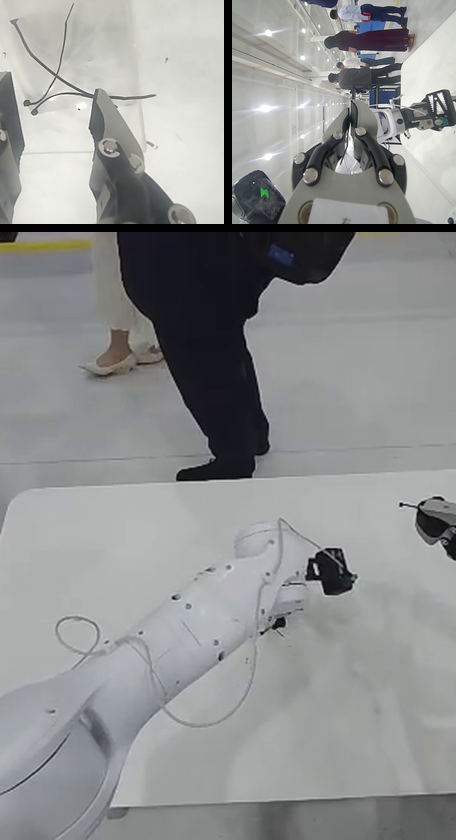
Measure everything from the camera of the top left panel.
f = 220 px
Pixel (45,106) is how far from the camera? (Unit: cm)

17.4 centimetres

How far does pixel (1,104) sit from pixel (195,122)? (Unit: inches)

5.4 inches

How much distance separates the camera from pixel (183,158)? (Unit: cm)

20.4 centimetres

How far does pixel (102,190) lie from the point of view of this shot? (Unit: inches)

3.3 inches

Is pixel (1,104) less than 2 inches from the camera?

no

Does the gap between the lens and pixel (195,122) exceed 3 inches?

yes

